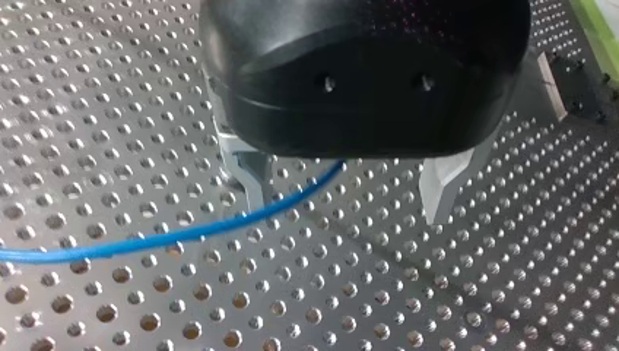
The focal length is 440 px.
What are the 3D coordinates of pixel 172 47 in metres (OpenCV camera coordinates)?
(-0.102, -0.101, 0.325)

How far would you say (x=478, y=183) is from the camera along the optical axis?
1.112ft

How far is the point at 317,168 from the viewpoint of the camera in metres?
0.299

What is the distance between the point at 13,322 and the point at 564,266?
333 millimetres

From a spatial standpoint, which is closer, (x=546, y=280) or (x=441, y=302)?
(x=441, y=302)

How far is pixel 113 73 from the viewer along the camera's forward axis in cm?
29.4

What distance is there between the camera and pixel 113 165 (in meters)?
0.255

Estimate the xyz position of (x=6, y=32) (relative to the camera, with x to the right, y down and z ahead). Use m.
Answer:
(-0.199, -0.099, 0.288)

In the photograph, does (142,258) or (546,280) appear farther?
(546,280)

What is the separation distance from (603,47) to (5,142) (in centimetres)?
63.1

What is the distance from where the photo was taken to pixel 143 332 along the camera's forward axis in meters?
0.209

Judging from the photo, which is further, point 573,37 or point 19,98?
point 573,37

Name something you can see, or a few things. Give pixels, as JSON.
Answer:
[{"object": "cable", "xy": [167, 237]}]

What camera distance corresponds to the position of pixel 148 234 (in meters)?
0.237

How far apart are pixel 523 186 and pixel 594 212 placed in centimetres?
6.5

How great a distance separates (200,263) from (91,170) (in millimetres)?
82

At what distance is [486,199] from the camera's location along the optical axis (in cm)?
33.2

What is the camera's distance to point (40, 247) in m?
0.217
